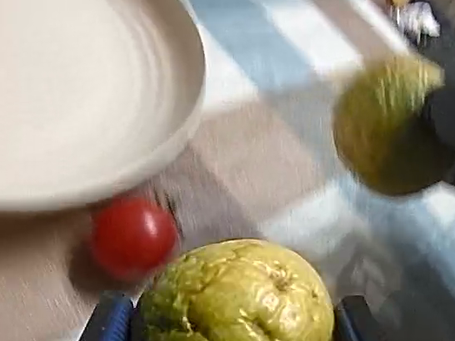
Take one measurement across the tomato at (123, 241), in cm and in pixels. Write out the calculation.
True size ≈ 3.1 cm
Edge pixels: (95, 260), (169, 211)
Size in the image = √((169 − 95)² + (260 − 211)²) = 89 px
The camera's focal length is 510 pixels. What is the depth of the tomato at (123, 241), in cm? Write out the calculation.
Distance from the camera = focal length × true size / size in the image = 510 × 3.1 / 89 = 17.8 cm
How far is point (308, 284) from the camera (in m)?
0.112
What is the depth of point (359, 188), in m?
0.284
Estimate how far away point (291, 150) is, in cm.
27.4
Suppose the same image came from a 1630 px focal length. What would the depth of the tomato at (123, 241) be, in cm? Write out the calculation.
Distance from the camera = focal length × true size / size in the image = 1630 × 3.1 / 89 = 56.8 cm
